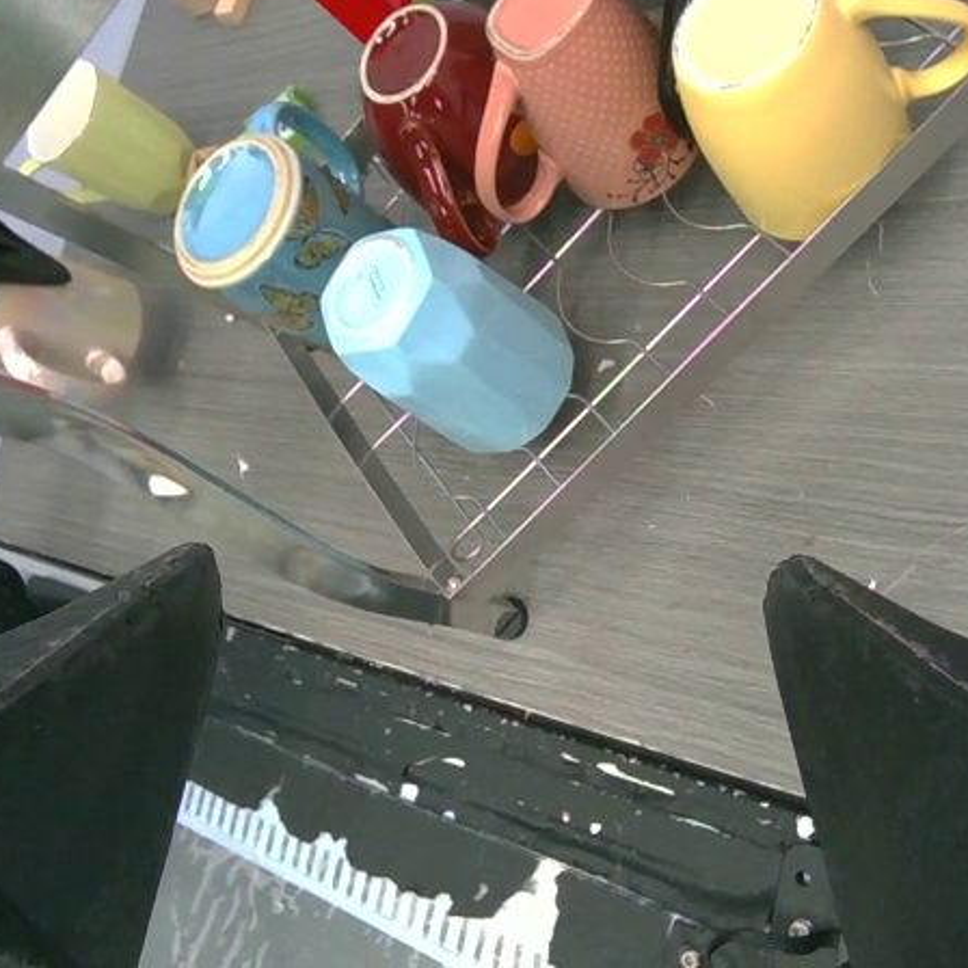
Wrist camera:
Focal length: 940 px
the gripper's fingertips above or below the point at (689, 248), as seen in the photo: Below.
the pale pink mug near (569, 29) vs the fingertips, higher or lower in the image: Higher.
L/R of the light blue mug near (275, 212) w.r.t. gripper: Left.
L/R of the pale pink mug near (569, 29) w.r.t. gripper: Right.
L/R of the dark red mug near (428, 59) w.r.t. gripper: Left.
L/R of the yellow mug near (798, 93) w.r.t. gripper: Right.
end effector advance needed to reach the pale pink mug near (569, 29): 30.7 cm.
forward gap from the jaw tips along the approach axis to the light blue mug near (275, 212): 29.4 cm.
